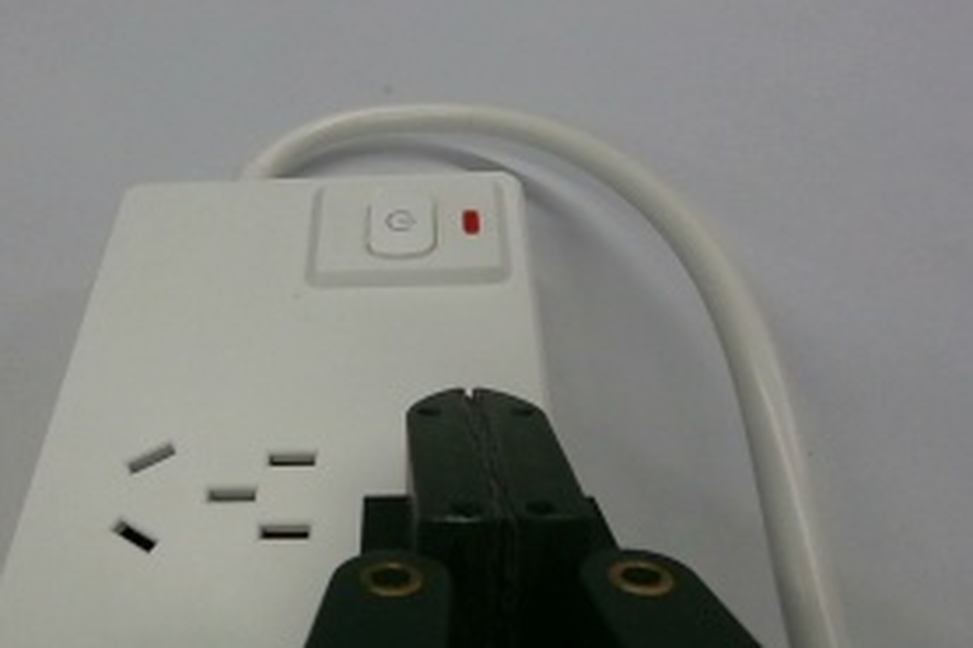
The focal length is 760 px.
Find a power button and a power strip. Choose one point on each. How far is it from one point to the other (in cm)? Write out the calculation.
Power button: at (400, 211), depth ≈ 14.9 cm
Power strip: at (302, 302), depth ≈ 14.0 cm
Difference in the image plane ≈ 2.6 cm
Depth difference = 14.9 - 14.0 = 0.9 cm
Straight-line distance = √(difference in the image plane² + depth difference²) = √(2.6² + 0.9²) = 2.8 cm
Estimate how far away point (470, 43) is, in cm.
23.0
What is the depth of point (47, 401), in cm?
16.1
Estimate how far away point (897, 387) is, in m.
0.153
